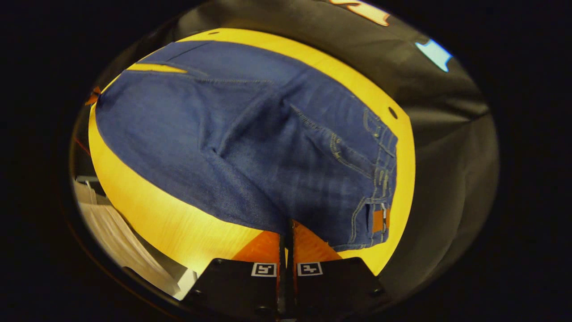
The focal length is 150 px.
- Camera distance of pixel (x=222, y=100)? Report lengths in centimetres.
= 16.8
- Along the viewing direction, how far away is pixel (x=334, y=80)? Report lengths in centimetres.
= 24.7
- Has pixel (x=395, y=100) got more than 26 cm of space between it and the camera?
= yes
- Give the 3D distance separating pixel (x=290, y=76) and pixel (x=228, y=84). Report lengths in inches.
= 4.3
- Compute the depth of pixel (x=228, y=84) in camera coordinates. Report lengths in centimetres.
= 17.8
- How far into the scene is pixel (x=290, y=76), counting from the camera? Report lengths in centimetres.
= 21.1
